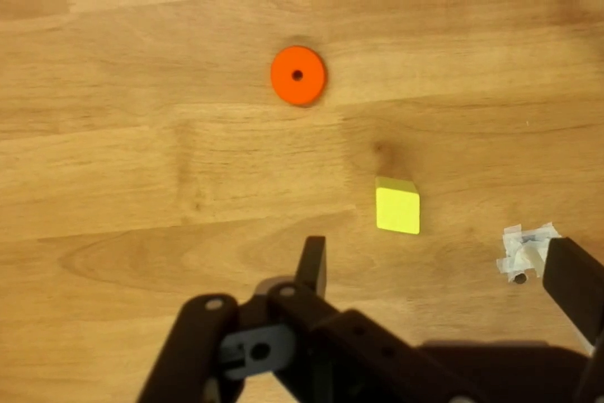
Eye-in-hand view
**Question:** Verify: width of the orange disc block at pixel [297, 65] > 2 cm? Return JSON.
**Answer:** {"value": true}

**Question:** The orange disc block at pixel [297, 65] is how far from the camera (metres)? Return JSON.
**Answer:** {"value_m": 0.268}

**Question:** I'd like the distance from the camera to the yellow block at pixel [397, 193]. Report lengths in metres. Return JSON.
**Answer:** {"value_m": 0.266}

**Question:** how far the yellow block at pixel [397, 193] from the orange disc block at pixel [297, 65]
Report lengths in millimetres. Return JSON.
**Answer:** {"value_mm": 106}

